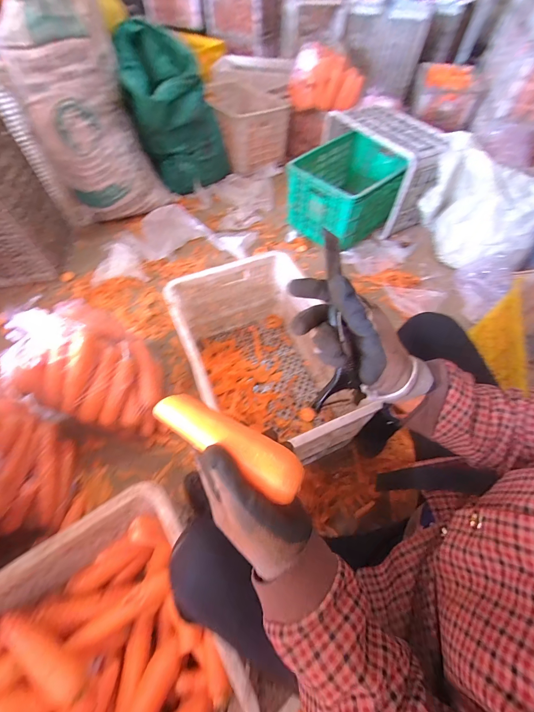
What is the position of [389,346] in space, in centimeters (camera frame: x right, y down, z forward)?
(12.5, -1.0, 28.9)

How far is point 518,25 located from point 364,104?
1.055 m

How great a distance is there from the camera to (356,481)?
2.479ft

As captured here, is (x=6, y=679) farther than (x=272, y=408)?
No

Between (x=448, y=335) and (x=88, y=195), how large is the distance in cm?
142.6

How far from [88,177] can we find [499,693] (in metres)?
1.565

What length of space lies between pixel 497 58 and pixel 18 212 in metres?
2.603

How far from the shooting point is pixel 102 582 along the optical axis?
56.4 cm

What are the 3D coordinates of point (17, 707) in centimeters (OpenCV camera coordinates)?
(-37.2, 52.6, 43.3)

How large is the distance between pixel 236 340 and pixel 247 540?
0.769 m

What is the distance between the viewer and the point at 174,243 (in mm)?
1177

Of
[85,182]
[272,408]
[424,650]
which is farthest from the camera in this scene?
[85,182]

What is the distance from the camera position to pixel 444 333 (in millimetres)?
507

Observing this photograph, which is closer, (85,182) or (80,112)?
(80,112)

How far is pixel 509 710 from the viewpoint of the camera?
0.171 m

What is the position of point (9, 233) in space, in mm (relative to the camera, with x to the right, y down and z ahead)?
(-827, -394, 921)

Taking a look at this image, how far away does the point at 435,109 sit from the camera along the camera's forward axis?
5.990ft

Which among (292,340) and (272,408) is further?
(292,340)

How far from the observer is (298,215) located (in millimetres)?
1251

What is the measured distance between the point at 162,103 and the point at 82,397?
1161 mm

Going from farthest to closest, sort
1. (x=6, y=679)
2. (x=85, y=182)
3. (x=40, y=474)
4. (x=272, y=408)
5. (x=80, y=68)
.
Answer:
(x=85, y=182) > (x=80, y=68) > (x=272, y=408) > (x=40, y=474) > (x=6, y=679)

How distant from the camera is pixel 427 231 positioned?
1.370m

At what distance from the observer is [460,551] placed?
0.262m
